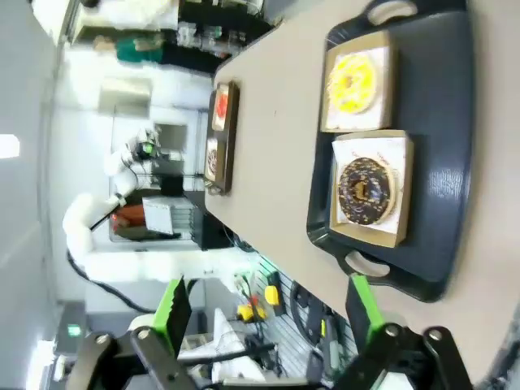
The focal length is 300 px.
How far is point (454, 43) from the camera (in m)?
0.27
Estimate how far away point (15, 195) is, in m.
2.43
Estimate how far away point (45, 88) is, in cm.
298.5
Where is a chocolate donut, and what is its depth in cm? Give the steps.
Pixel: (366, 191)
Endpoints: (361, 224), (366, 158)
Size in the image = √((366 − 361)² + (224 − 158)²) = 66 px
Physical size ≈ 9.0 cm
Distance = focal length × physical size / size in the image = 300 × 9.0 / 66 = 40.9 cm
